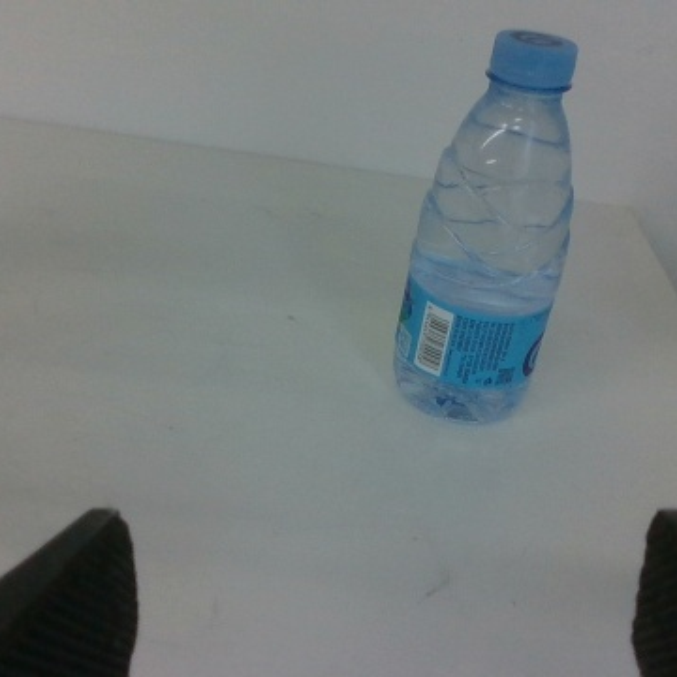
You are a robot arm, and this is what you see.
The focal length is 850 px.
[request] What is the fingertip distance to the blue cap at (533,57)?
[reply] Roughly 237 millimeters
